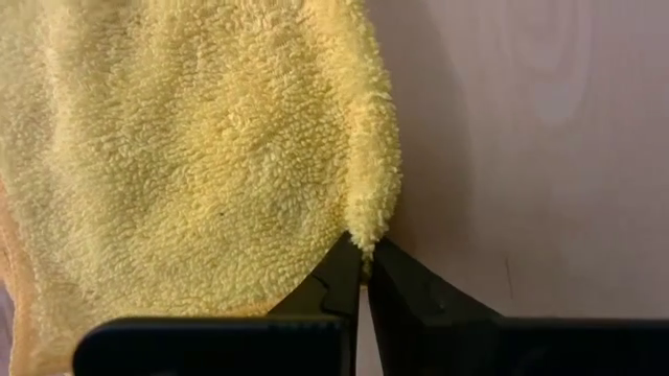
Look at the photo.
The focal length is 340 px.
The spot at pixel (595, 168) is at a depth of 105 millimetres.
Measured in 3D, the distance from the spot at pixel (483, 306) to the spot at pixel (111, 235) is 121 millimetres.
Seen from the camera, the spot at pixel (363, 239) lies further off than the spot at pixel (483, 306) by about 34 millimetres.
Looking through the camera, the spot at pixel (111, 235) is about 119 millimetres away.
